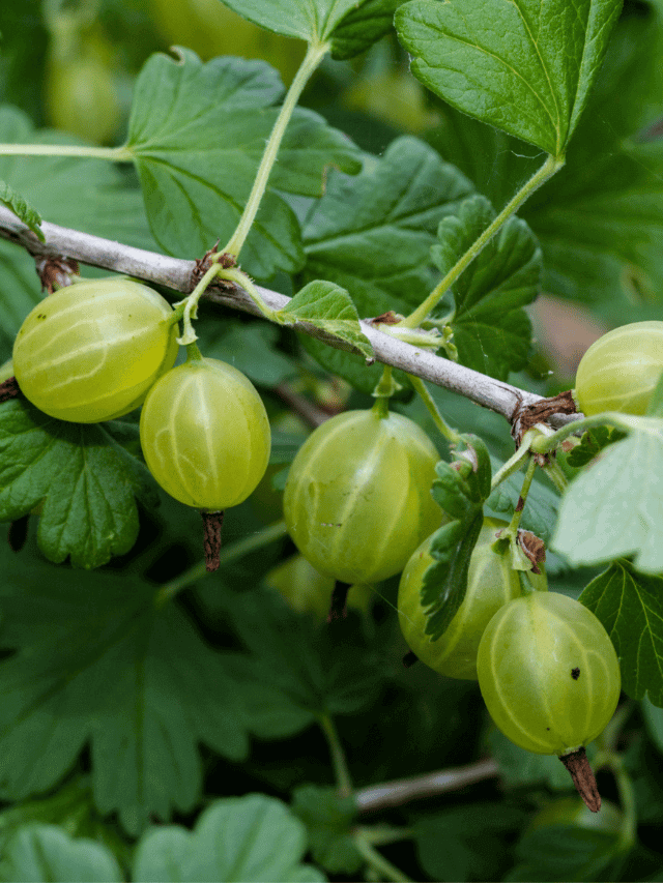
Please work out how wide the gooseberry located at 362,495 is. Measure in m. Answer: 0.020 m
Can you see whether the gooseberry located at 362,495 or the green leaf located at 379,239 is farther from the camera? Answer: the green leaf
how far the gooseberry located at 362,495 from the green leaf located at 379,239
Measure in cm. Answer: 5.7 cm
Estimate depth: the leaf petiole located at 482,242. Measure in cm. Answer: 13.0 cm
